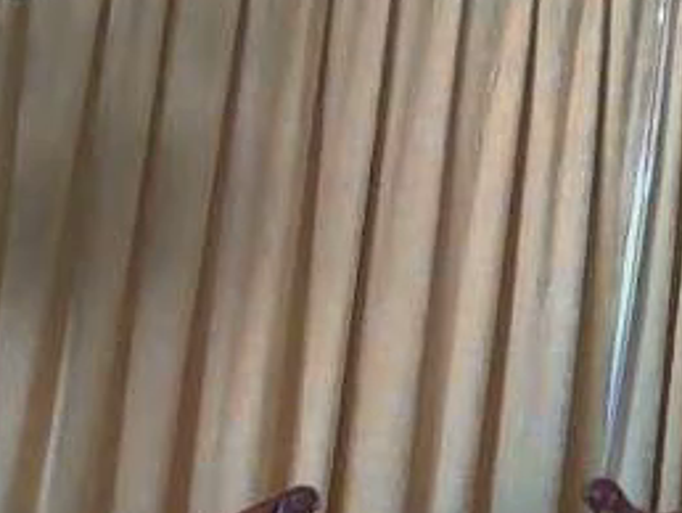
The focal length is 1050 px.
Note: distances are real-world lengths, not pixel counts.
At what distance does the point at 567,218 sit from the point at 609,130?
238 millimetres

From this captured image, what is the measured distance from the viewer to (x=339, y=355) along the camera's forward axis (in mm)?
2442

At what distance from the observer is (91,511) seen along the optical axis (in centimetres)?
240.6

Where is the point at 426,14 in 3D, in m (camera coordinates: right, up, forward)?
(0.204, 0.574, 2.559)

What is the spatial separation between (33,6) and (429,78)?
3.143 ft

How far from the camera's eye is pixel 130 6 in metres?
2.54

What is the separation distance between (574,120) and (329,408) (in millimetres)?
901

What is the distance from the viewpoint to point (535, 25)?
2570mm

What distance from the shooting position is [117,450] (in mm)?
2423

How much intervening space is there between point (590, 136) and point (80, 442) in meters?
1.41

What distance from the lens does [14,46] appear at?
251.5 centimetres

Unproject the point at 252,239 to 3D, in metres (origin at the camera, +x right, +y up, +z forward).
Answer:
(-0.211, 0.037, 2.481)

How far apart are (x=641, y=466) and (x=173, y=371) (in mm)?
1123

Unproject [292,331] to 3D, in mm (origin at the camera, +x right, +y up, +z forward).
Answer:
(-117, -181, 2461)

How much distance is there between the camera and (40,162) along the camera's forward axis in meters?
2.48

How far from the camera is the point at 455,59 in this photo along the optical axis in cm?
254.8

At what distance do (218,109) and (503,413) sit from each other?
0.99 metres

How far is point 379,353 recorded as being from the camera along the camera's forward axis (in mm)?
2440
